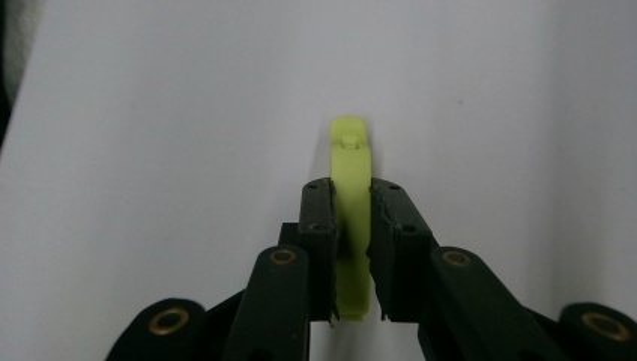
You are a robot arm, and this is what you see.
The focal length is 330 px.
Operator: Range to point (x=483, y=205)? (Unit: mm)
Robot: Looks like 118 mm.
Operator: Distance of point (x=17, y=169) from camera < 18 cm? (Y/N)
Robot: Y.
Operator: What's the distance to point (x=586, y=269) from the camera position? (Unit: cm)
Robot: Around 11.5 cm.
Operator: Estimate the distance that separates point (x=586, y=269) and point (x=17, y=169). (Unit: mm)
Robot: About 210 mm.
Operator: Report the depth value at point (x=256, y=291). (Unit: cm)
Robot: About 5.8 cm from the camera.
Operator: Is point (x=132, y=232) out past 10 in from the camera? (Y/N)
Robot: N.
